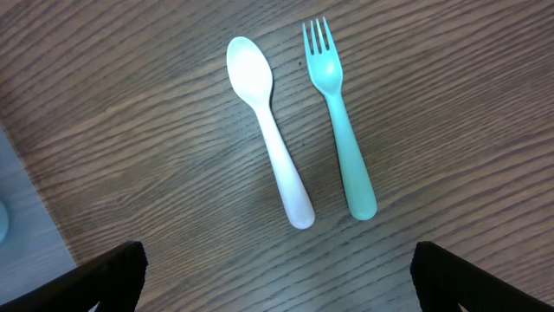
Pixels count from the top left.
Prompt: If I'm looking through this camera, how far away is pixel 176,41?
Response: The distance between the lens and pixel 176,41 is 9.0 inches.

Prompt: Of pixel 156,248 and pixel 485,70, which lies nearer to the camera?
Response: The nearer to the camera, of pixel 156,248 and pixel 485,70, is pixel 485,70.

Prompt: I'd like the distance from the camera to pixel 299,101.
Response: Seen from the camera, pixel 299,101 lies at a depth of 8.9 inches.

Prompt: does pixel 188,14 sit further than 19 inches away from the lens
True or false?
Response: false

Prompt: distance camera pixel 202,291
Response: Seen from the camera, pixel 202,291 lies at a depth of 9.8 inches.

